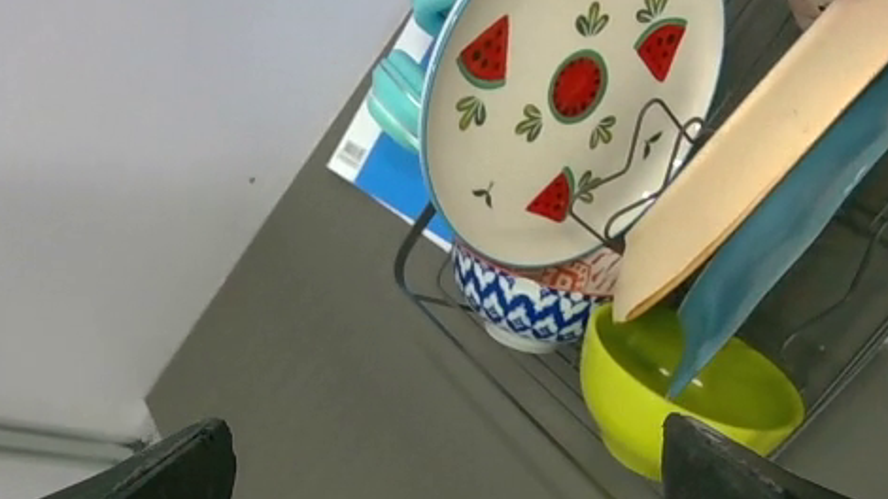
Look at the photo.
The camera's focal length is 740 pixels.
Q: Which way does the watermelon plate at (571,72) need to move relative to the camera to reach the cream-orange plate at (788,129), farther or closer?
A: closer
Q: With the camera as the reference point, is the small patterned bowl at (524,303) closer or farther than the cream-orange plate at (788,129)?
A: farther
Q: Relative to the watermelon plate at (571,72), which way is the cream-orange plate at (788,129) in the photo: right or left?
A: right
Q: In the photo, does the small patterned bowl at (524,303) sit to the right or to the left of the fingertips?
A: right
